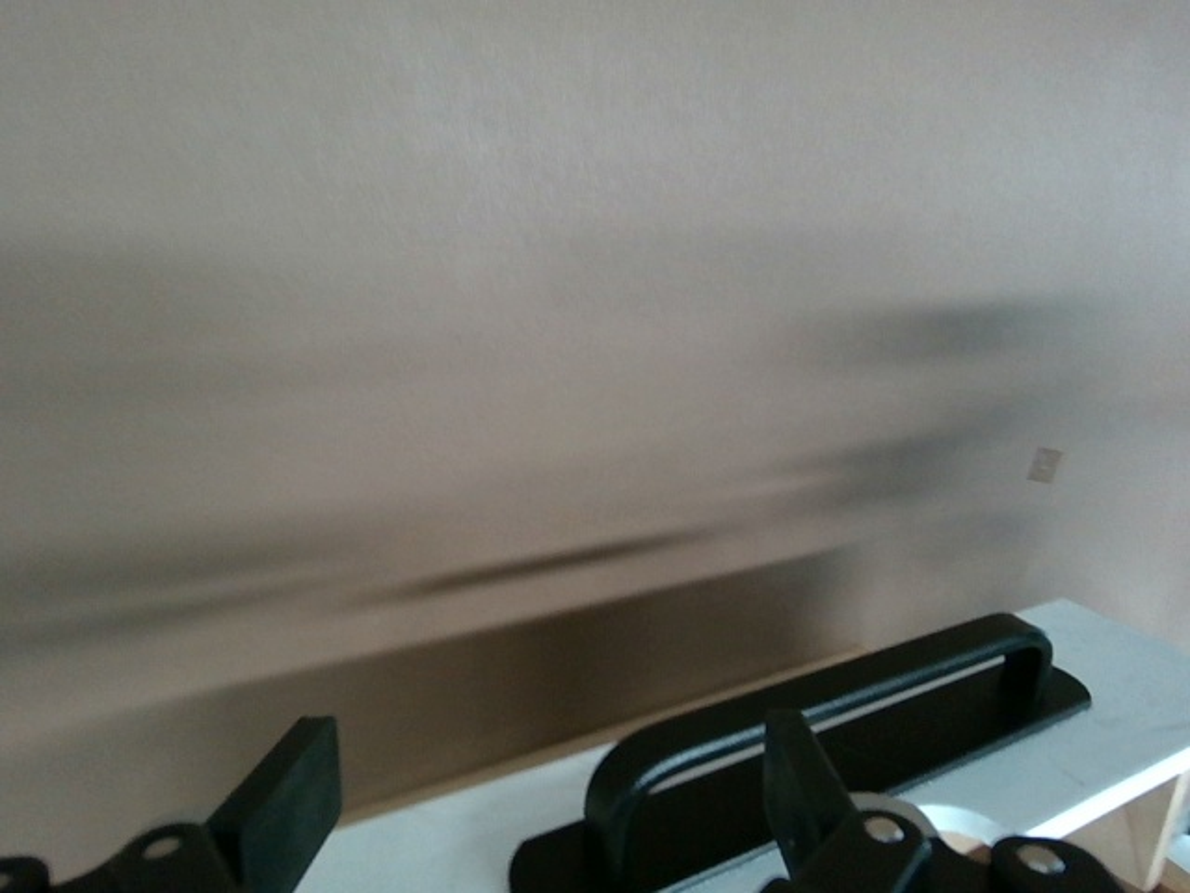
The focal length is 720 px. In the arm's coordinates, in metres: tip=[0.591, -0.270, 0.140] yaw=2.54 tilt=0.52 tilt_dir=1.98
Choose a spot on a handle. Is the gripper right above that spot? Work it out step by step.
Handle: at (713, 733)
Going straight down, the gripper lands at: (411, 494)
Gap right in the image ≈ 0.056 m
Gap up in the image ≈ -0.038 m
Image right, in the arm's axes = (cos(yaw), sin(yaw)) = (cos(2.54), sin(2.54)) = (-0.824, 0.566)
Image up, in the arm's axes = (-sin(yaw), cos(yaw)) = (-0.566, -0.824)
Move = gap right × image right + gap up × image up = 0.056 × (-0.824, 0.566) + (-0.038) × (-0.566, -0.824) = (-0.025, 0.063) m
New position = tip + move = (0.591, -0.270) + (-0.025, 0.063) = (0.566, -0.207) m
Length of the move = √((-0.025)² + 0.063²) = 0.068 m
Lined up (within 0.02 m)? 0.068 ≥ 0.02, so no
